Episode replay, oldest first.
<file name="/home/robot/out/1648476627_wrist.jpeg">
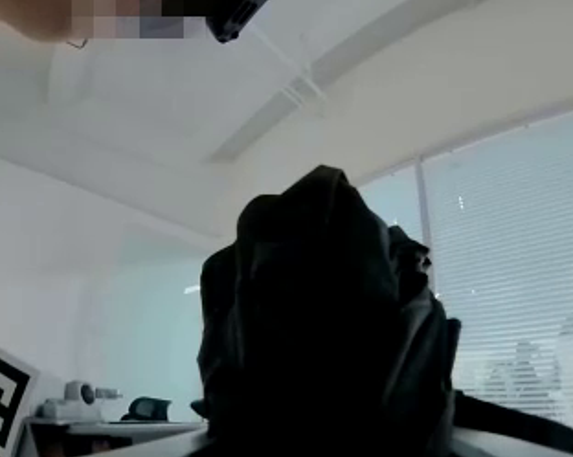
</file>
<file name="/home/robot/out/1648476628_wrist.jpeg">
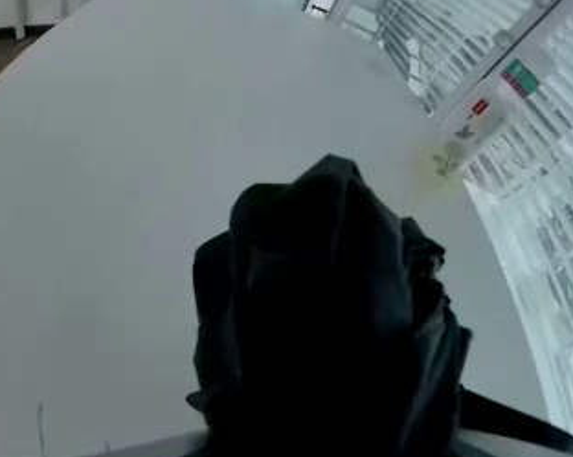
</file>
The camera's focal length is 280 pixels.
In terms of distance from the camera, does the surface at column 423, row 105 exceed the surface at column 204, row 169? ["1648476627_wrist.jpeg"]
no
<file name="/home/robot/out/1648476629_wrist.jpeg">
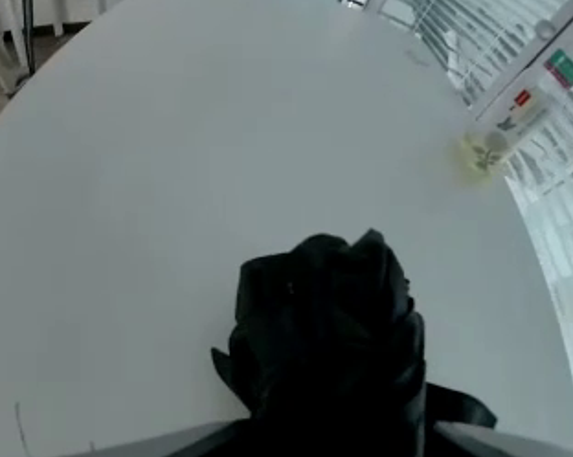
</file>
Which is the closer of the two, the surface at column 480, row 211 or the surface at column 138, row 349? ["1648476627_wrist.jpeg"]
the surface at column 480, row 211
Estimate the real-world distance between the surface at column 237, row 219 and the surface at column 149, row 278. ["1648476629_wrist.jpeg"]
~0.08 m
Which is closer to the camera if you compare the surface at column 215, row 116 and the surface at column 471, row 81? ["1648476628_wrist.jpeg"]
the surface at column 215, row 116
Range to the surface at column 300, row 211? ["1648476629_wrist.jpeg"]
~0.26 m
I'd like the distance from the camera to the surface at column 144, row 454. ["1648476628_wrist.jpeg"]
~0.07 m
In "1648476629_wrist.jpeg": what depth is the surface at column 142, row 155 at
~0.26 m
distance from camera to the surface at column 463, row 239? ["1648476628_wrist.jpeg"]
~0.33 m
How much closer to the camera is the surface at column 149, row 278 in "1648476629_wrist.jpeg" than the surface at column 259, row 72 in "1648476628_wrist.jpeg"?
0.21 m
